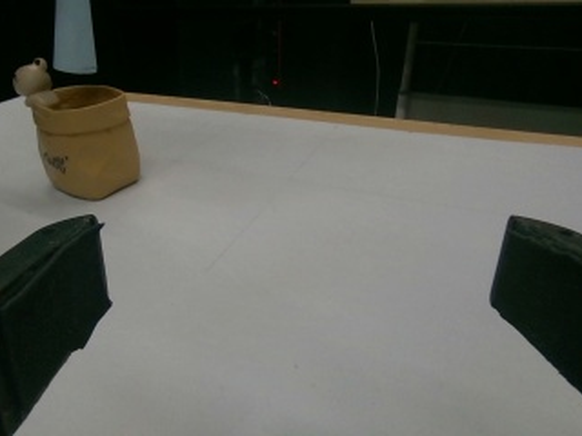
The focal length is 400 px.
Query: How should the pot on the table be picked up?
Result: Grip it gently around its sides, keeping clear of the little figure on its rim.
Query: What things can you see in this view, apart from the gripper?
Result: A tan pot with a small figure, a pale blue object, and a white tabletop
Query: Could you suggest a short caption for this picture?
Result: Gripper facing a nearly empty white table
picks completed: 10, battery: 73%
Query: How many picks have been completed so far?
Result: 10 picks
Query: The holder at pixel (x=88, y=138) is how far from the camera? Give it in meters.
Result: Close to 0.292 m.
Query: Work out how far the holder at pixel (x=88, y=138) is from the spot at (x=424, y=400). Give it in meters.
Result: About 0.280 m, straight-line.
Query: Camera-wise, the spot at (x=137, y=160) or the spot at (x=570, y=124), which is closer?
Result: the spot at (x=137, y=160)
